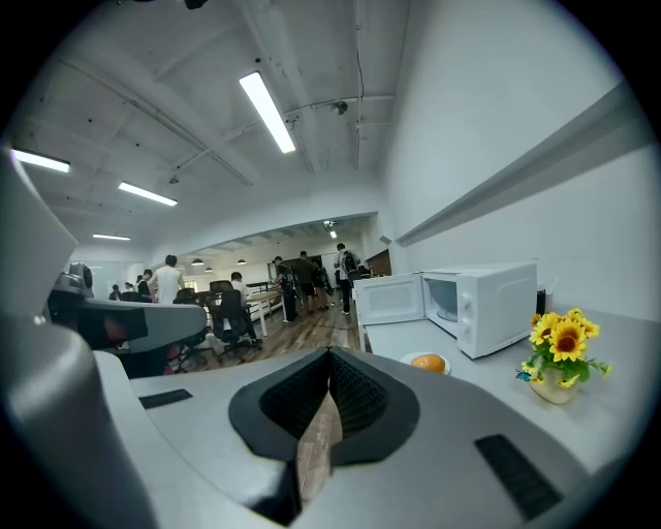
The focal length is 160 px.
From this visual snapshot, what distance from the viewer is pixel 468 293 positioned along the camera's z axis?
0.353 metres

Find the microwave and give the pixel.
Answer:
[484,303]

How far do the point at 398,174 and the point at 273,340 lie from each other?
134.39 inches

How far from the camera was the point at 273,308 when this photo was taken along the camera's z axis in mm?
4943

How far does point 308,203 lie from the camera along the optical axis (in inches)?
122.35

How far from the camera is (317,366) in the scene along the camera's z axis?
0.306 ft

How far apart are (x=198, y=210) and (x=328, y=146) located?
149.55 inches

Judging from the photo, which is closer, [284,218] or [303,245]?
[284,218]

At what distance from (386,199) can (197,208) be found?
484.4 centimetres

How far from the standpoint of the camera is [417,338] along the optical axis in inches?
22.43

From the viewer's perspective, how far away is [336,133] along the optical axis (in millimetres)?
2103

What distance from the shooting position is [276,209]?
10.458ft

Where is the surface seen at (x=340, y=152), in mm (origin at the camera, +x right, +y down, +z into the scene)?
(169, -2262, 2617)

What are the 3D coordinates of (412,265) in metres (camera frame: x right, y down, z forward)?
(1.378, -0.068, 2.486)

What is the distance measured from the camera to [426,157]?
4.016 ft

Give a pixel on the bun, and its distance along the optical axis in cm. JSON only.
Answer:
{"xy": [429, 363], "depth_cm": 32.5}

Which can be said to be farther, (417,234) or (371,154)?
(371,154)

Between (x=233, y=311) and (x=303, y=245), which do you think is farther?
(x=303, y=245)

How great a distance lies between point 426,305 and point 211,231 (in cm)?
461.9
